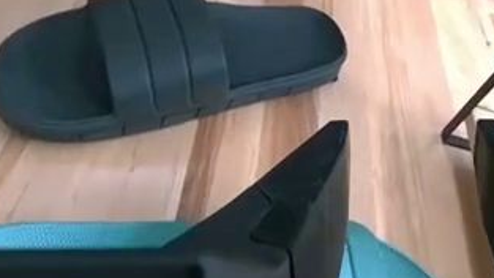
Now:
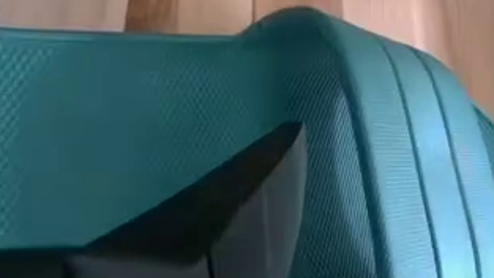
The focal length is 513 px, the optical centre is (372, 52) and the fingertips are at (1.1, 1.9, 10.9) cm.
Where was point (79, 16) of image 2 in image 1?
[151, 216]
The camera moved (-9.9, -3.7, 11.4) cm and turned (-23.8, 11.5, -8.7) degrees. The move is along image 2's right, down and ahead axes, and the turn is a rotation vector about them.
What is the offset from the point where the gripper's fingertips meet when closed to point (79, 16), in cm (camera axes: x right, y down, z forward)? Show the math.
Match in image 1: (151, 216)
Lens distortion: small
Corrected for the turn = (151, 216) rotated by (23.8, -11.5, 8.7) degrees = (16, -43)
Shift in x = 16 − 79 = -63 px
Pixels from centre = 16 − 372 = -356 px
Depth = (focal length × move right − pixels from centre × move ahead) ÷ shift = (513 × (-9.9) − (-356) × 11.4) ÷ (-63) = (-5078.7 − (-4058.4)) ÷ (-63) = -1020.3 ÷ (-63) = 16.2 cm
Right of the camera ≈ -9.4 cm
Down from the camera ≈ -1.1 cm
Offset = (right, down, depth) − fingertips = (-9.4, -1.1, 16.2) − (1.1, 1.9, 10.9) = (-10.5, -3.0, 5.3) cm
Between the fingers? no
